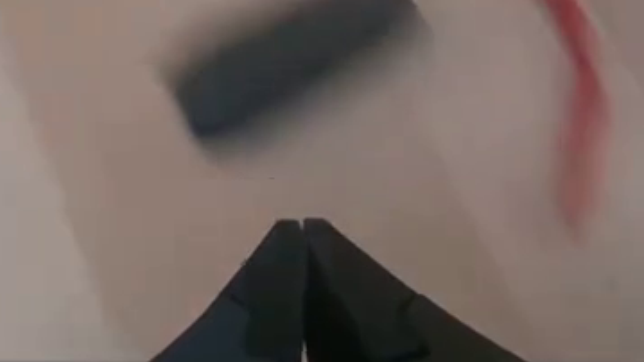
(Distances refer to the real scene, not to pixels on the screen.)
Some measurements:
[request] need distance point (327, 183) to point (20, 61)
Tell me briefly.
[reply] ~9.5 cm
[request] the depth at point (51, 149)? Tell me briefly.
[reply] Close to 15.3 cm.
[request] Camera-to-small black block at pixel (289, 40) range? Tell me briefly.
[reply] Around 14.9 cm.
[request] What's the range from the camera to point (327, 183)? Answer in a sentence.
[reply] The depth is 14.6 cm.
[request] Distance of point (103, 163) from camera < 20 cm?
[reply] yes
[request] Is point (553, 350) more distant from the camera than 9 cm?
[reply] yes
